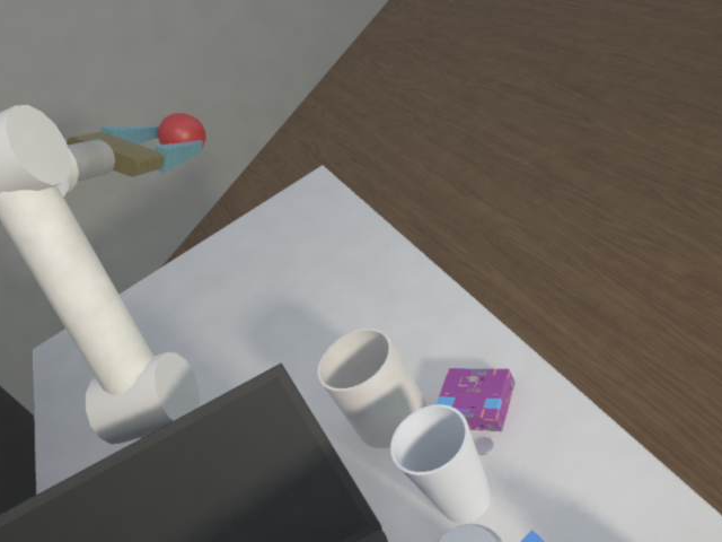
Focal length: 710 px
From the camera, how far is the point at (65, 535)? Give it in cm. 69.9
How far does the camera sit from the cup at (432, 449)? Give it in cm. 72.0
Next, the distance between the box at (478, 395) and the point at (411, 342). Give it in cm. 17.2
